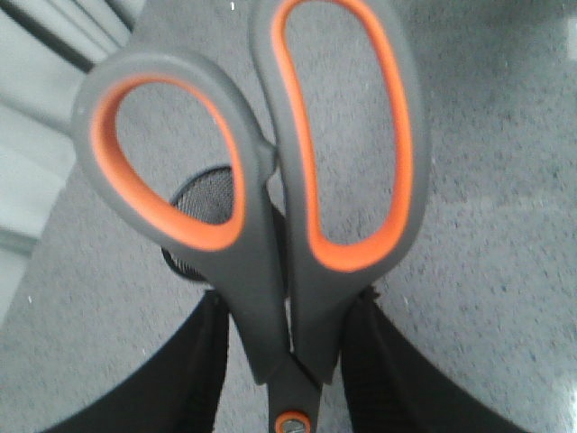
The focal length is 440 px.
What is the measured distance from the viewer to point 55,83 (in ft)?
1.838

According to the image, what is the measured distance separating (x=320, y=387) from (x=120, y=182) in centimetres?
7.3

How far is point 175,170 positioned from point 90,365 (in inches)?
8.17

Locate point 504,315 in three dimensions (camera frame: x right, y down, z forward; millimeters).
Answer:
(150, 81, 313)

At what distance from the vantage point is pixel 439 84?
41.7cm

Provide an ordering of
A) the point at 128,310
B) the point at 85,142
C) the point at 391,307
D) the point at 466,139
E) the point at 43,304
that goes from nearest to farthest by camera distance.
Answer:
the point at 85,142, the point at 391,307, the point at 466,139, the point at 128,310, the point at 43,304

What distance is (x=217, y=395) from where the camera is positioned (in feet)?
0.328

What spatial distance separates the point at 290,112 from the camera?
3.60 inches

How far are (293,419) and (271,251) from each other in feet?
0.169

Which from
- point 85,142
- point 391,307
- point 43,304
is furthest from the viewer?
point 43,304

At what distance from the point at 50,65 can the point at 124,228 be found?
0.241 metres

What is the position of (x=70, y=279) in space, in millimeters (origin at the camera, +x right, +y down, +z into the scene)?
(-228, 84, 469)

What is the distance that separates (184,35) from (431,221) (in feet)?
1.342

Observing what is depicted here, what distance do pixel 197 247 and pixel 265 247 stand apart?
1.5cm

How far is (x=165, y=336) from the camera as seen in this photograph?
0.401m

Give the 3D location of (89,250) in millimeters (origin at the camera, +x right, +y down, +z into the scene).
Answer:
(-212, 55, 477)

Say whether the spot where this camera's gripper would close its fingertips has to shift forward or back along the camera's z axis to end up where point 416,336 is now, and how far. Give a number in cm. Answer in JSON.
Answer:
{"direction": "forward", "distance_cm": 21.1}

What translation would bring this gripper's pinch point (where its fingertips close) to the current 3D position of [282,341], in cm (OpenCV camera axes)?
(-0.1, 0.2, -0.6)

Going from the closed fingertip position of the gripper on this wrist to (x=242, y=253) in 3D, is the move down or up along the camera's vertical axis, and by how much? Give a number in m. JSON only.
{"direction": "up", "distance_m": 0.020}

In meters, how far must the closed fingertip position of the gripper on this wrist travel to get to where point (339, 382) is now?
0.243

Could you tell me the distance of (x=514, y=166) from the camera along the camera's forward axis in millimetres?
358

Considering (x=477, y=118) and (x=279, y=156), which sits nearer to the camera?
(x=279, y=156)

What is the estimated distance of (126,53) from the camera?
0.089 metres

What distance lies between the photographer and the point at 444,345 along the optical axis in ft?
1.043

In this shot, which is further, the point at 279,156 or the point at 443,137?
the point at 443,137

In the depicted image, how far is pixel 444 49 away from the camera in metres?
0.434

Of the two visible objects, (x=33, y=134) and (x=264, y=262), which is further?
(x=33, y=134)
